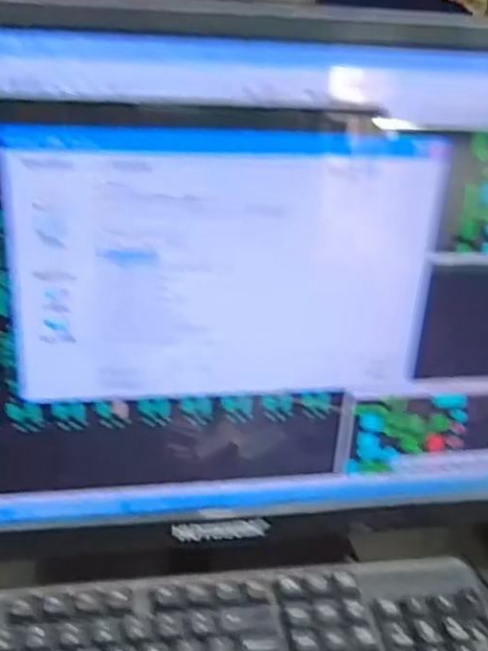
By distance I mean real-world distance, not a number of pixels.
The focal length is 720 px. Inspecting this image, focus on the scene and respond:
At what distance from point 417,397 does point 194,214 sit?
179 millimetres

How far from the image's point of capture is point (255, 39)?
1.177ft

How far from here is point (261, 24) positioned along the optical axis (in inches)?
14.05

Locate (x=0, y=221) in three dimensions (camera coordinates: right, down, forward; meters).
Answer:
(-0.118, -0.049, 0.354)

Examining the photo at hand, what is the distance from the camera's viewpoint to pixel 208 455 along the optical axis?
0.768 meters

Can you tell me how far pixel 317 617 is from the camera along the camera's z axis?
0.425 m

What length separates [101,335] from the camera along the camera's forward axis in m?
0.385

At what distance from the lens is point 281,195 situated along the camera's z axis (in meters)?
0.375

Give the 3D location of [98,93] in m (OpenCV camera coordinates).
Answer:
(-0.069, -0.106, 0.350)

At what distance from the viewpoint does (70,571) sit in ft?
1.580

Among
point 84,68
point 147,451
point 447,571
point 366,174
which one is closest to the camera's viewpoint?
point 84,68

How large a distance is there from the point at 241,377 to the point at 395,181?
0.429 ft

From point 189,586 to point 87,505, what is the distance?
0.083 metres

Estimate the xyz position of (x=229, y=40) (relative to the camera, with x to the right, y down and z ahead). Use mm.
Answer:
(-8, -130, 358)

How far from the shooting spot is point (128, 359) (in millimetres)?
394

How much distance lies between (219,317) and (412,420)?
5.72 inches

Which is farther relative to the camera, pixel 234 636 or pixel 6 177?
pixel 234 636

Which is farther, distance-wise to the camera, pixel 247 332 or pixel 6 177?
pixel 247 332

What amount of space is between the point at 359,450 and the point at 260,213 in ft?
0.536

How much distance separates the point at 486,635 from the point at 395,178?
28.6 centimetres

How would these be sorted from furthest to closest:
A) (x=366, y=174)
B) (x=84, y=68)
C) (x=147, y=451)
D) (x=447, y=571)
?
(x=147, y=451)
(x=447, y=571)
(x=366, y=174)
(x=84, y=68)

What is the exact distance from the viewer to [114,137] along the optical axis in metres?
0.358

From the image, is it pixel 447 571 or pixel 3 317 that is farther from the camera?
pixel 447 571
